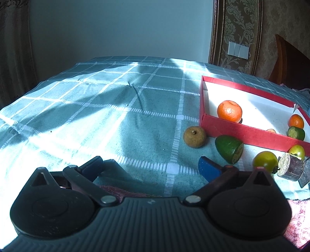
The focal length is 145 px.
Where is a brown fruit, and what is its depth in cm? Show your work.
Location: (194, 137)
Edge pixels: (194, 126), (194, 148)
Size in the image = 148 - 126 = 22 px
Physical size ~ 2.7 cm
Distance from the camera = focal length * physical size / size in the image = 145 * 2.7 / 22 = 17.8 cm
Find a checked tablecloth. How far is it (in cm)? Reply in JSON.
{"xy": [96, 108], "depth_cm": 25.0}
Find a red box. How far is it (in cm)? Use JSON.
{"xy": [232, 129], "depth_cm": 17.3}
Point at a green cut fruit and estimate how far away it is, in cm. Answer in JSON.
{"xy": [229, 148], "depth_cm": 14.7}
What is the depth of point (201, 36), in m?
0.722
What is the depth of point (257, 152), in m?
0.167
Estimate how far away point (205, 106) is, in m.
0.261
